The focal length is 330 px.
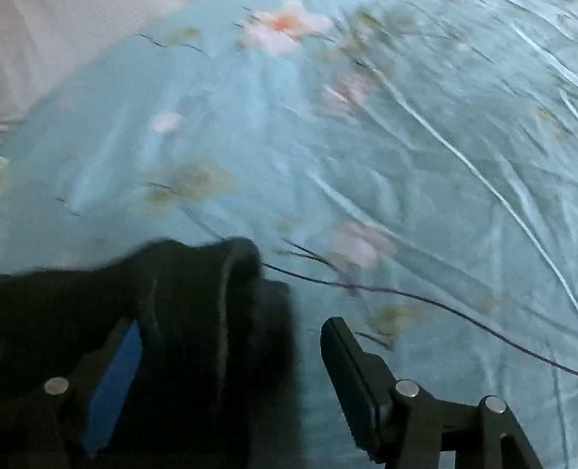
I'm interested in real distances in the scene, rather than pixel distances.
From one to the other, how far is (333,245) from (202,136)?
0.532 ft

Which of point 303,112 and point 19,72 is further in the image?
point 19,72

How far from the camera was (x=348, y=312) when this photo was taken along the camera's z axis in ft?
0.487

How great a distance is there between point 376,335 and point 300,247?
0.213 ft

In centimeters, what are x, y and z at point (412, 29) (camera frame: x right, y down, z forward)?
(11.6, -17.6, 23.3)

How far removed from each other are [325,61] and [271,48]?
0.069 m

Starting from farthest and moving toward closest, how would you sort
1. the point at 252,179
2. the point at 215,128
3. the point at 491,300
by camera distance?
the point at 215,128
the point at 252,179
the point at 491,300

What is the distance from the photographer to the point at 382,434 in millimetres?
67

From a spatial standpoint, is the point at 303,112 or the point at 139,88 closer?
the point at 303,112

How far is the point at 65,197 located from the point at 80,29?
0.315 metres

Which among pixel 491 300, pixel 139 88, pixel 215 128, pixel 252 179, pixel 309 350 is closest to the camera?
pixel 491 300

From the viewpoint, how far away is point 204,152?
0.828ft

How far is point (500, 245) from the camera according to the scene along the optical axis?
0.421 ft

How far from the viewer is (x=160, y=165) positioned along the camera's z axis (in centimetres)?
26.2

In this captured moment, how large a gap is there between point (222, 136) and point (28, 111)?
517mm

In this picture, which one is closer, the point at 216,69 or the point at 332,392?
the point at 332,392

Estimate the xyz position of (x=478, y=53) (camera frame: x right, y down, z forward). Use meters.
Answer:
(0.149, -0.132, 0.189)

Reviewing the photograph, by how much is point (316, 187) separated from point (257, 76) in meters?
0.158

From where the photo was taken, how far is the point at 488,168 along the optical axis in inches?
5.91

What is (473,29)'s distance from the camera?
0.201 meters

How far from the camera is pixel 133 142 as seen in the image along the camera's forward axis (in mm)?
299

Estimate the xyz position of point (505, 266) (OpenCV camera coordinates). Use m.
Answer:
(0.098, 0.014, 0.123)

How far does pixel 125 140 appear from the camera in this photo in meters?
0.307
